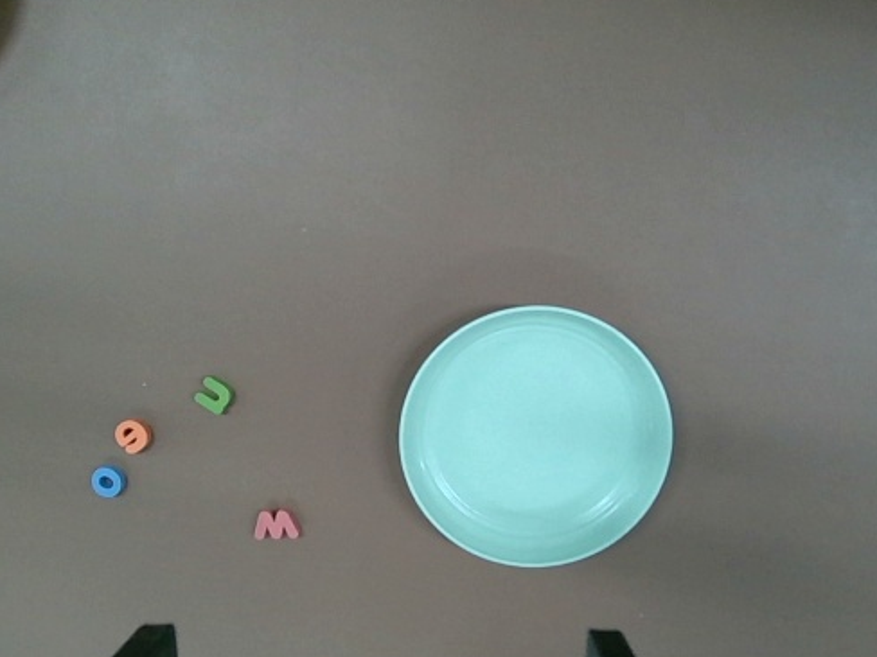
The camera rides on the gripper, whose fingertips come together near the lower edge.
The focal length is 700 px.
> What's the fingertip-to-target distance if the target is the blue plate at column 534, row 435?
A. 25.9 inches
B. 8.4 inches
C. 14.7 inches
C
